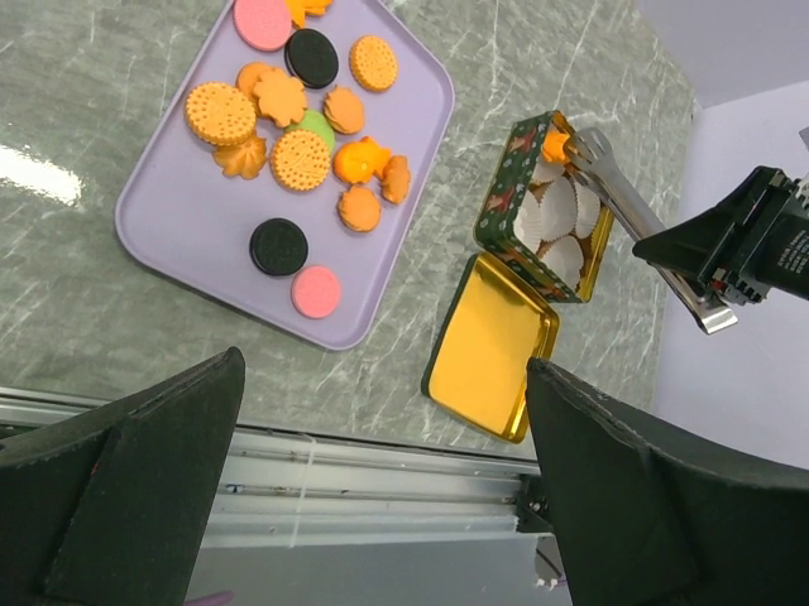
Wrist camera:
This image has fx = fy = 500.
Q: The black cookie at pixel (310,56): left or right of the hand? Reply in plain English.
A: To bring the tool in line with the black cookie at pixel (310,56), nudge it left.
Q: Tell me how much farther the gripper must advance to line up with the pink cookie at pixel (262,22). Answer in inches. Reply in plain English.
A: In the pointing direction, the distance still to close between the jaws and the pink cookie at pixel (262,22) is 13.0 in.
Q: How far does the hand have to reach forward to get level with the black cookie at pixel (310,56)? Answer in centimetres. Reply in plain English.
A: The black cookie at pixel (310,56) lies ahead of the gripper tips, along the gripper axis, by 33.1 cm.
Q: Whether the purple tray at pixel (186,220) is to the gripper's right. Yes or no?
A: no
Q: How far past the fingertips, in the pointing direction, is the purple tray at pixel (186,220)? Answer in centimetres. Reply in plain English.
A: Along where the gripper points, the separation between its tips and the purple tray at pixel (186,220) is 19.2 cm.
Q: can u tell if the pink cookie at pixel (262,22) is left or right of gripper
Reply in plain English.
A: In the photo, the pink cookie at pixel (262,22) is found to the left of the gripper.
